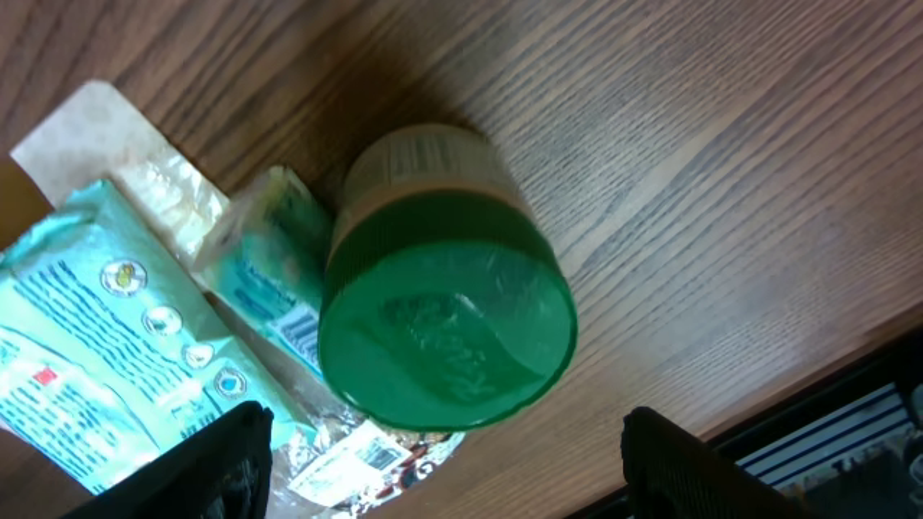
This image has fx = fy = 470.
Claim one: the small teal pack at (267, 274) sits left of the teal wipes pack at (87, 317). Claim two: the small teal pack at (267, 274) sits right of the teal wipes pack at (87, 317). Which claim is true, the first claim or the second claim?
(1) the first claim (2) the second claim
(2) the second claim
If the green lid were mistakenly moved to exactly where the small teal pack at (267, 274) is, would it shift to the left or right?
(1) left (2) right
(1) left
Which side of the frame should the arm head for if it wants to touch the teal wipes pack at (87, 317): right or left?
(1) left (2) right
(1) left
